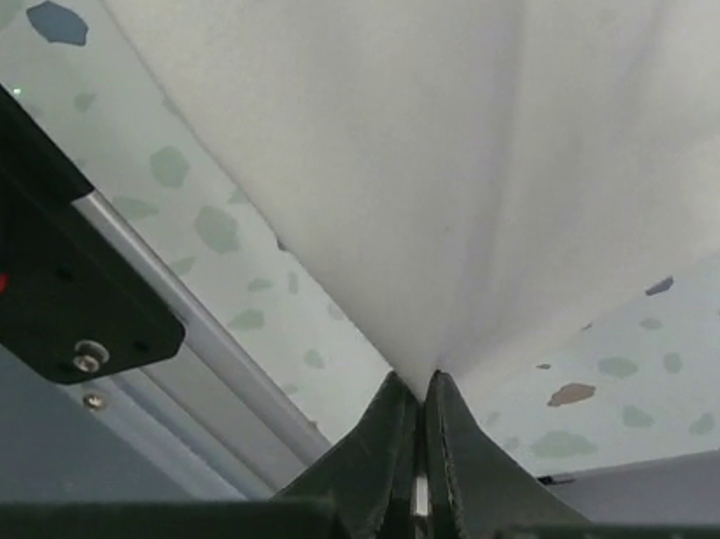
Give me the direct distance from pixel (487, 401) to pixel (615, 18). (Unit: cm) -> approximately 16.4 cm
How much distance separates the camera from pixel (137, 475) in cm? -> approximately 35.4 cm
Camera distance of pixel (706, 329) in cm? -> approximately 23.1 cm
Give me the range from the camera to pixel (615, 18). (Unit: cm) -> approximately 16.1 cm
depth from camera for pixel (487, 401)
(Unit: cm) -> approximately 27.9 cm
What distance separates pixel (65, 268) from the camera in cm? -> approximately 24.5 cm
